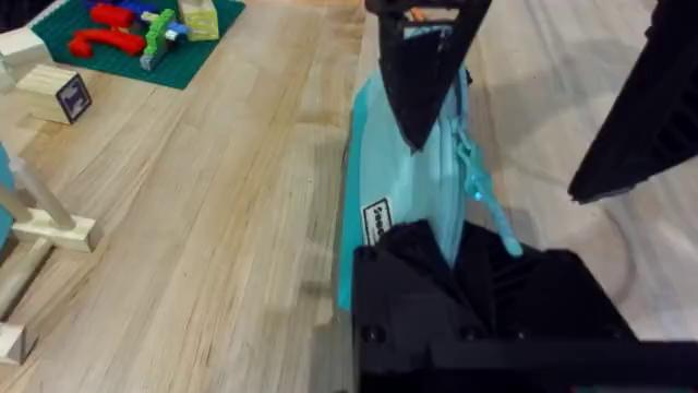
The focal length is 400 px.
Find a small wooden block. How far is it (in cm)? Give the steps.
Location: (60, 93)
Endpoints: (34, 114), (75, 72)
Apparent span = sqrt((75 - 34)^2 + (114 - 72)^2) = 59 px
True span: about 4.5 cm
Distance from the camera = focal length * true span / apparent span = 400 * 4.5 / 59 = 30.5 cm
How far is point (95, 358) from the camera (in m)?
0.209
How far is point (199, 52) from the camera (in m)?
0.380
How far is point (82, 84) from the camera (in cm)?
30.7
